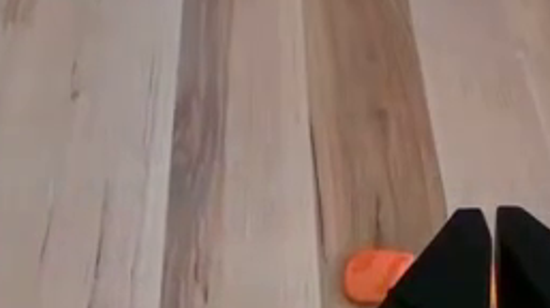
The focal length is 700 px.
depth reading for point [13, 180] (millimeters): 220
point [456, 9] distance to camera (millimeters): 279
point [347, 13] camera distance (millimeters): 270
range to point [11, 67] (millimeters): 243
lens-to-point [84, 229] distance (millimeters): 214
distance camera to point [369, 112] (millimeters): 246
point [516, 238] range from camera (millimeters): 87
